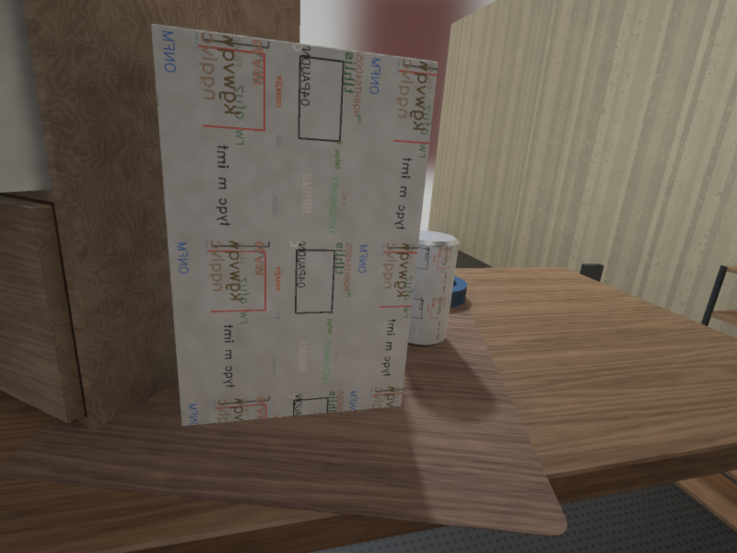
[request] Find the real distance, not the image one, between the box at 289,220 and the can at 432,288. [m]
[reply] 0.207 meters
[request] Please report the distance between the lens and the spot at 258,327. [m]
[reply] 0.303 meters
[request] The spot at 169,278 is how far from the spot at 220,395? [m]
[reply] 0.106 meters
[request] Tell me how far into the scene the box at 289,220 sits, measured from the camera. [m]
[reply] 0.284 meters
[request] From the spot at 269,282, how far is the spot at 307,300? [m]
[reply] 0.031 meters
